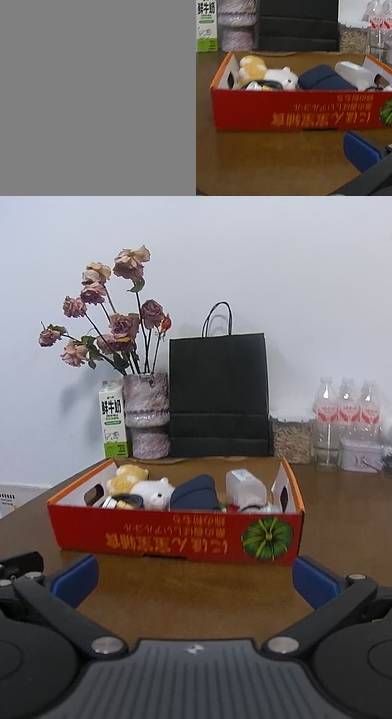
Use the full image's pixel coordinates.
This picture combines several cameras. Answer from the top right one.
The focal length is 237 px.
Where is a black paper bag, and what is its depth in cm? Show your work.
Position in the image: (299, 5)
Edge pixels: (258, 3), (338, 3)
Apparent size = 338 − 258 = 80 px
Real size ≈ 25.8 cm
Distance = focal length × real size / apparent size = 237 × 25.8 / 80 = 76.4 cm
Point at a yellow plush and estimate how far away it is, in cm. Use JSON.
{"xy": [252, 65], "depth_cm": 47.1}
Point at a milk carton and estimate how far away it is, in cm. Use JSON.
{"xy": [207, 24], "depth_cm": 79.1}
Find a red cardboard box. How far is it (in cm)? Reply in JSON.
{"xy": [312, 111], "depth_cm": 33.9}
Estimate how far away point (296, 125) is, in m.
0.349
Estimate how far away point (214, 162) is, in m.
0.287
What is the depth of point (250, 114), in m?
0.341
